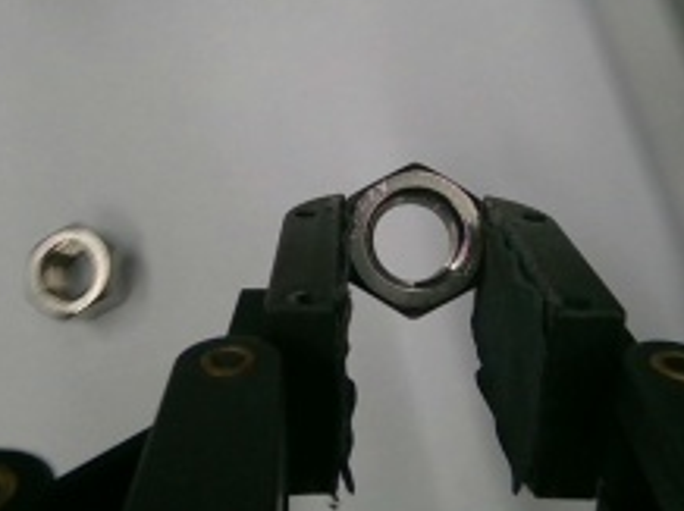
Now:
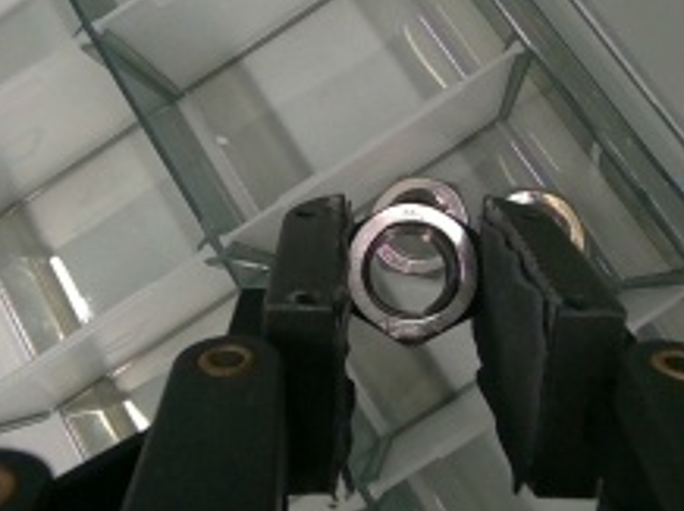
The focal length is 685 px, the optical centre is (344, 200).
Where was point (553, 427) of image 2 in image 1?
on the gripper
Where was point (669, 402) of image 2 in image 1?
on the gripper
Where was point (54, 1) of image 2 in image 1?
out of view
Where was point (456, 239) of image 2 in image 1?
moved
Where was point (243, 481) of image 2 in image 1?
on the gripper
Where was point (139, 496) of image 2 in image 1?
on the gripper
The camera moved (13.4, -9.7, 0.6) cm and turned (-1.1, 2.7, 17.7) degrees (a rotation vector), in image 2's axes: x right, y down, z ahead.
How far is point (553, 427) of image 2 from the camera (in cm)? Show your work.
Same point in image 1: it moves with the camera, so can't triangulate
Depth by eye ≈ 7.2 cm
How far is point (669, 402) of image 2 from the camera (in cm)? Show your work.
Same point in image 1: it moves with the camera, so can't triangulate
Depth by eye ≈ 6.1 cm
